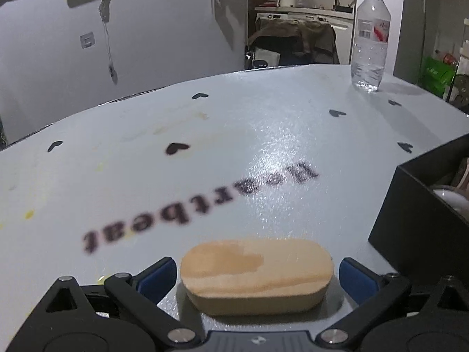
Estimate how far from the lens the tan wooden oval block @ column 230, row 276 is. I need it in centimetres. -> 13.0 centimetres.
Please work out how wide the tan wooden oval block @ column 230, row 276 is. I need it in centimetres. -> 4.2 centimetres.
